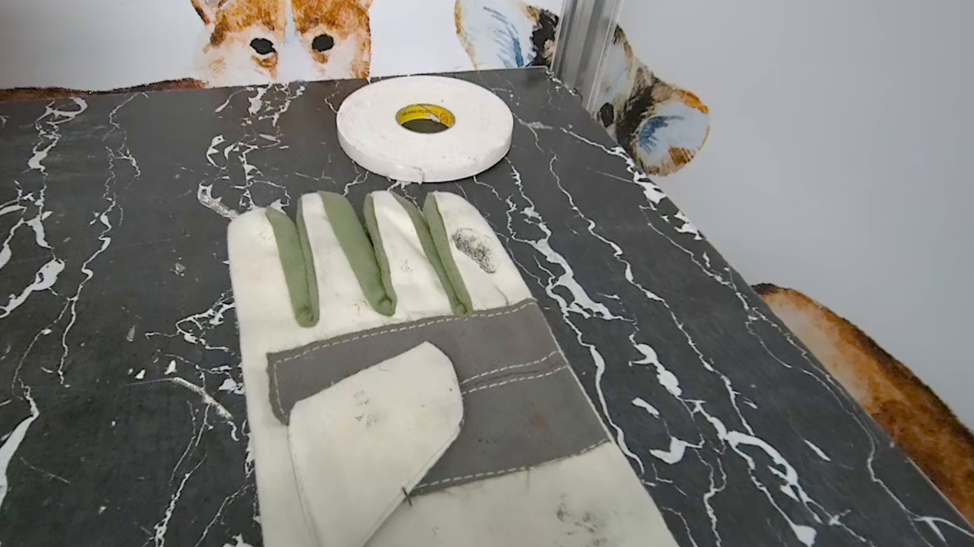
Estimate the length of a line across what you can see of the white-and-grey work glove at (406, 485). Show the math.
Real size ~ 13.5 cm
Edges: (260, 502), (625, 460)
Size in pixels = sqrt((625 - 260)**2 + (502 - 460)**2) = 367 px
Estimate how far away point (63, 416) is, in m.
0.20
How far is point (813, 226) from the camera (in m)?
0.29
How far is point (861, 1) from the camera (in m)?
0.26
